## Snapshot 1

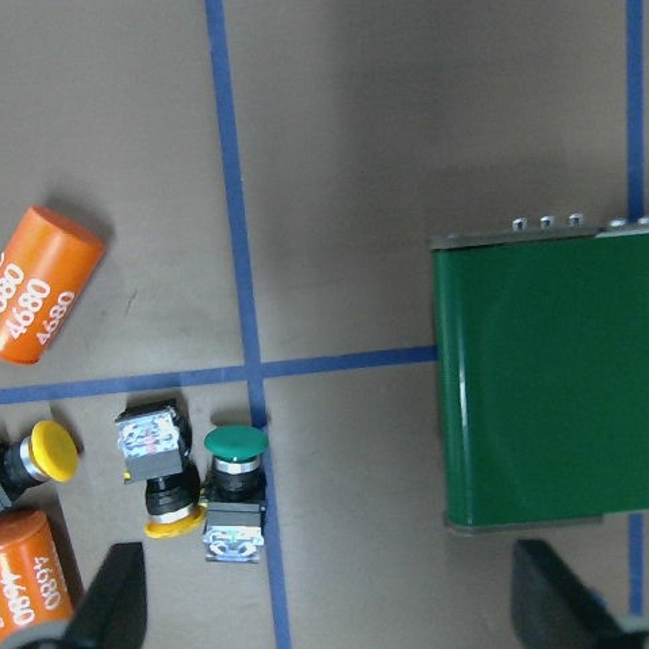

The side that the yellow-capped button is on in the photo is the left.
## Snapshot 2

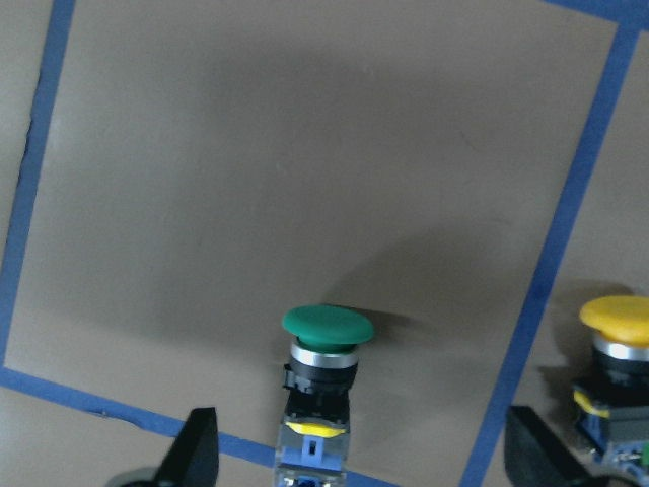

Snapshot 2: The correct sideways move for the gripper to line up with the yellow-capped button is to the right.
